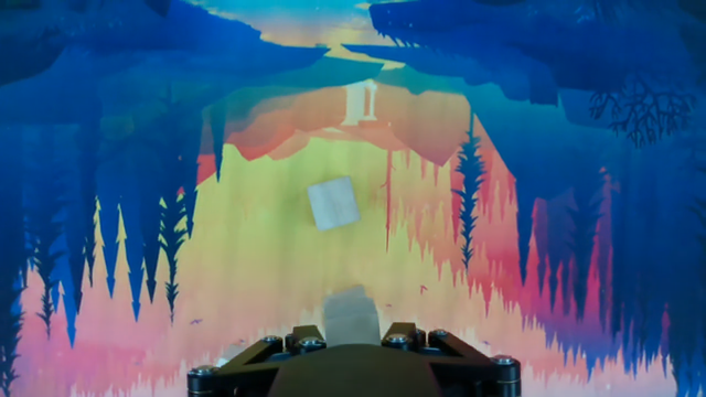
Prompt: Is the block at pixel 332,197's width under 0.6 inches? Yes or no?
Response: no

